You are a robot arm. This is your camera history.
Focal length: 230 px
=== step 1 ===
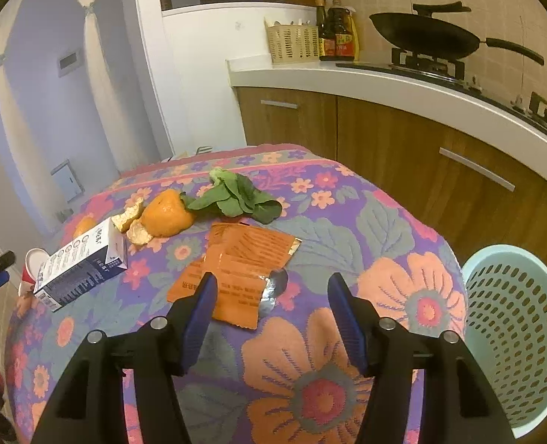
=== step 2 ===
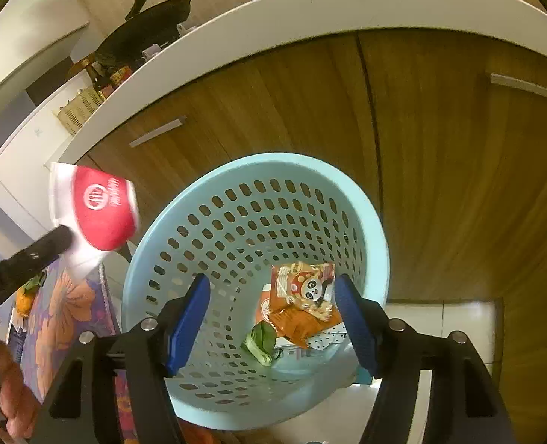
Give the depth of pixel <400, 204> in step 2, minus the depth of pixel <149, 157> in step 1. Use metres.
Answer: -0.591 metres.
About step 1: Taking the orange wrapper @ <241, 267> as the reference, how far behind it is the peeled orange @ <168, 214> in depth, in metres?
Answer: 0.074 metres.
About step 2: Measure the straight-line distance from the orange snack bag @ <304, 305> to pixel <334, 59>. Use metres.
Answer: 0.317 metres.
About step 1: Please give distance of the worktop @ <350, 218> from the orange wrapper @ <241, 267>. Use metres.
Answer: 0.117 metres.
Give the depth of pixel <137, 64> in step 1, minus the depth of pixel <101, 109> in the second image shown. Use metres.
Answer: 0.288 metres.
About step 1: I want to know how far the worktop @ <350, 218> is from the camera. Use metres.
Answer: 0.210 metres.
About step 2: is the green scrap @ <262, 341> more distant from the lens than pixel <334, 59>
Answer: Yes.
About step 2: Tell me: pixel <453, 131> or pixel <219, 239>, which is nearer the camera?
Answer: Pixel <453, 131>.
